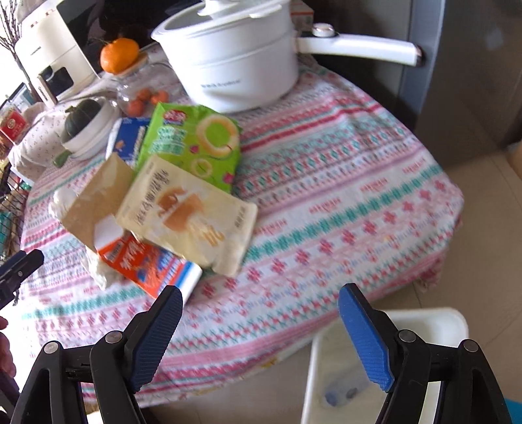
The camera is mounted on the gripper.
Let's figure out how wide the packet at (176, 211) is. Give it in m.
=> It's about 0.085 m across.
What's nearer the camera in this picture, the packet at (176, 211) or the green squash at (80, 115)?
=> It looks like the packet is nearer.
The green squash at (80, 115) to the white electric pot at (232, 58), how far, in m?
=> About 0.373 m.
